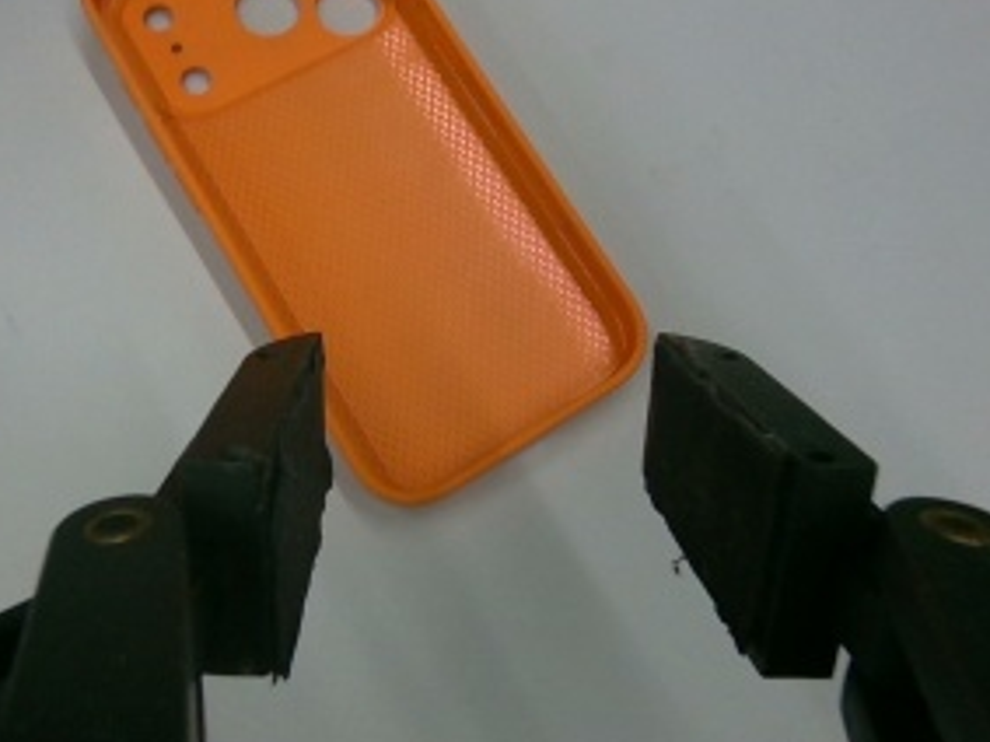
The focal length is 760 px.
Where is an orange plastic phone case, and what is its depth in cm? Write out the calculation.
Pixel: (400, 232)
Opposite edges: (229, 252), (489, 86)
Size in the image = √((489 - 229)² + (252 - 86)²) = 308 px
True size ≈ 7.5 cm
Distance from the camera = focal length · true size / size in the image = 760 · 7.5 / 308 = 18.5 cm
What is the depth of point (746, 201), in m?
0.193
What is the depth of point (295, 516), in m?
0.080
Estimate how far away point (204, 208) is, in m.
0.173
